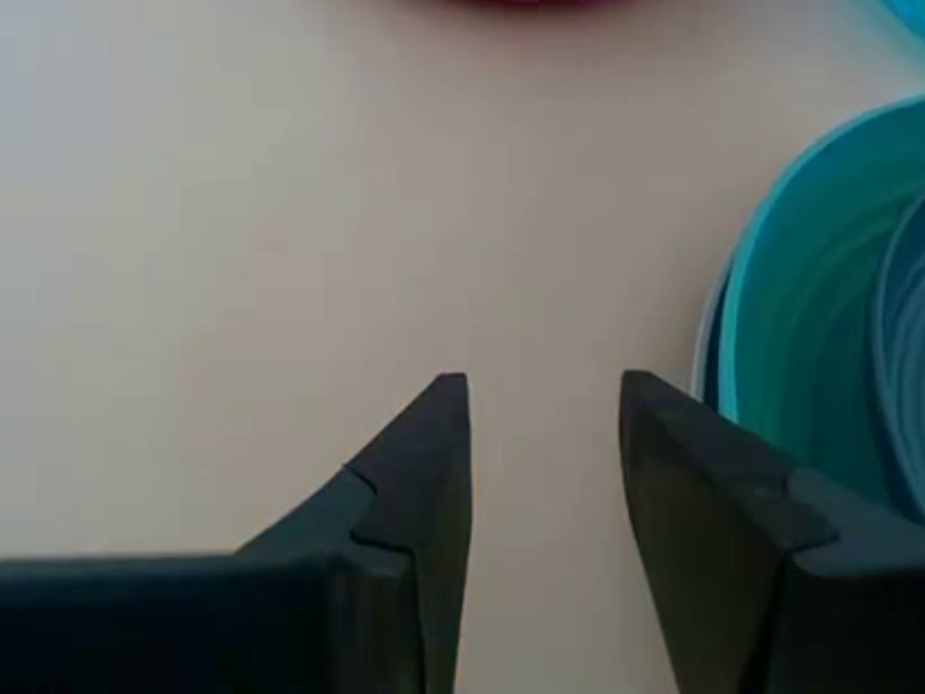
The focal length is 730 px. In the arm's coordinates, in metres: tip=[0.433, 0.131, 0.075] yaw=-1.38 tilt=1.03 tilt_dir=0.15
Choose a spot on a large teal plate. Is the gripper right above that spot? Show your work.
Large teal plate: at (804, 230)
Spot straight below the gripper: (491, 576)
Gap right in the picture ~ 0.080 m
Gap up in the picture ~ 0.078 m
Picture right, in the arm's axes = (cos(yaw), sin(yaw)) = (cos(-1.38), sin(-1.38)) = (0.190, -0.982)
Picture up, in the arm's axes = (-sin(yaw), cos(yaw)) = (0.982, 0.190)
Move = gap right * picture right + gap up * picture up = 0.080 * (0.190, -0.982) + 0.078 * (0.982, 0.190) = (0.092, -0.064) m
Goal = tip + move = (0.433, 0.131) + (0.092, -0.064) = (0.525, 0.067) m
Length of the move = sqrt(0.092**2 + (-0.064)**2) = 0.112 m
Lined up (within 0.02 m)? 0.112 >= 0.02, so no
